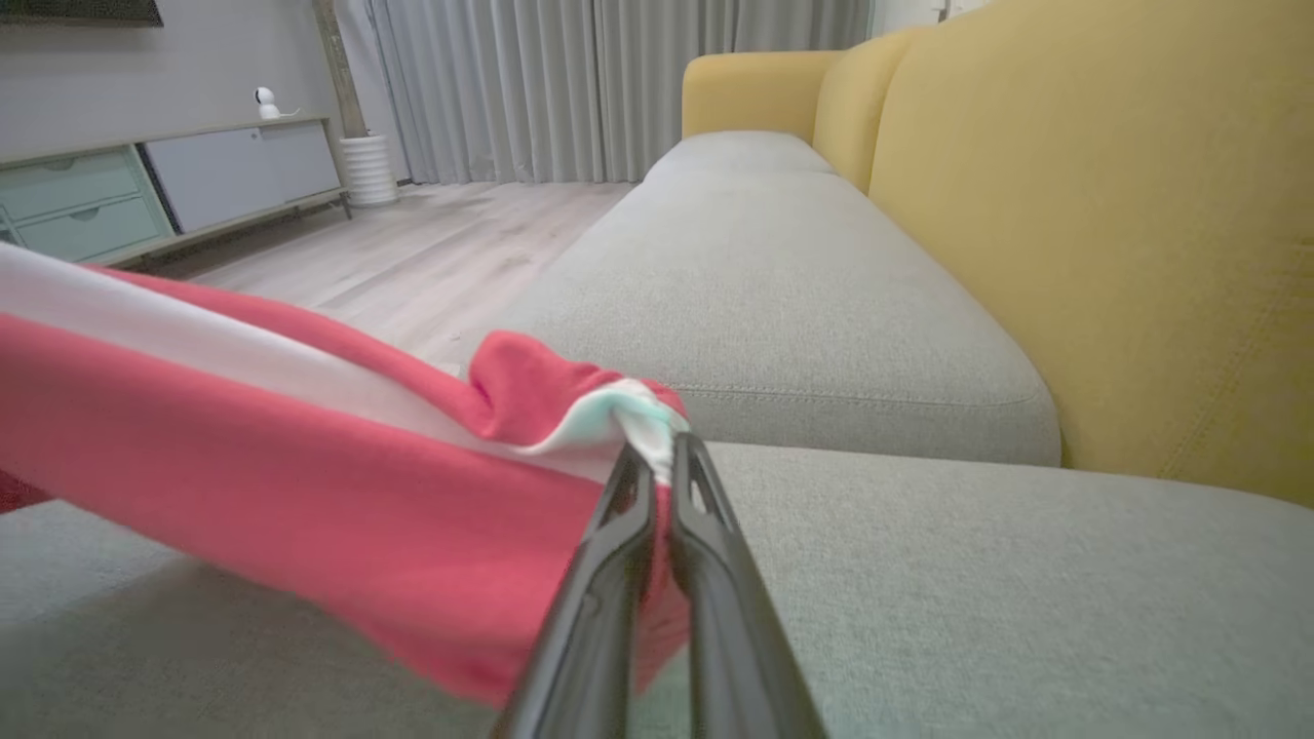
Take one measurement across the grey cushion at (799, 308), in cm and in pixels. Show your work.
Real size ≈ 50.2 cm
Opposite edges: (530, 287), (997, 324)
Size in pixels = √((997 − 530)² + (324 − 287)²) = 468 px
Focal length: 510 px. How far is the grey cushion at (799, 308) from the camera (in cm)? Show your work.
Distance = focal length × real size ÷ size in pixels = 510 × 50.2 ÷ 468 = 54.7 cm
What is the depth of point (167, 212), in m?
1.742
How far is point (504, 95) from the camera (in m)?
3.234
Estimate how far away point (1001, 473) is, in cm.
28.8
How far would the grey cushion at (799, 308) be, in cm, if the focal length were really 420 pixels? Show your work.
Distance = focal length × real size ÷ size in pixels = 420 × 50.2 ÷ 468 = 45.1 cm
